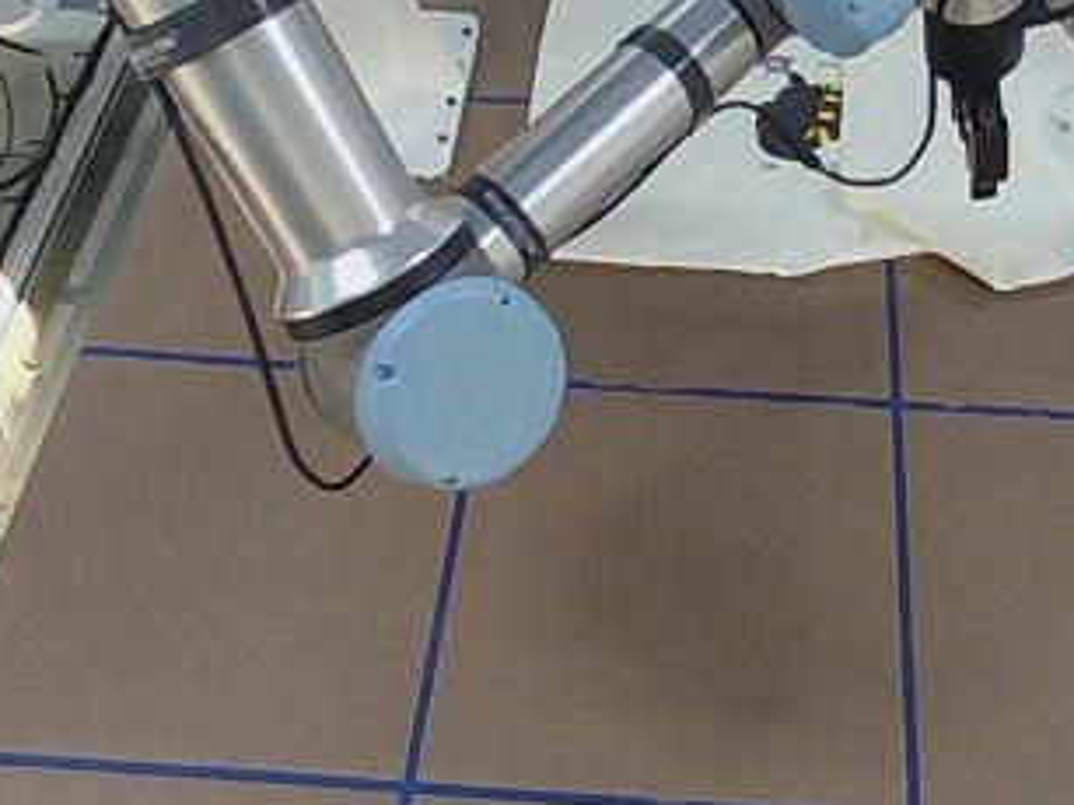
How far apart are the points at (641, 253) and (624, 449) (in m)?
0.239
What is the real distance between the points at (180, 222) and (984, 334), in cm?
84.4
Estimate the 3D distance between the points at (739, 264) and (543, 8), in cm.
47.3
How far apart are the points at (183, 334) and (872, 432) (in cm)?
68.5
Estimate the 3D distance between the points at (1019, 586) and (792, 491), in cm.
21.6
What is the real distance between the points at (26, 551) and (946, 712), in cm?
81.0
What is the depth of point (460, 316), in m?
0.659
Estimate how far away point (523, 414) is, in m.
0.696
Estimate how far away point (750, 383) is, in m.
1.255
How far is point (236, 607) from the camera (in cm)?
111.5
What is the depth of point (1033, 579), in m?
1.130
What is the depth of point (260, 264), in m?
1.345
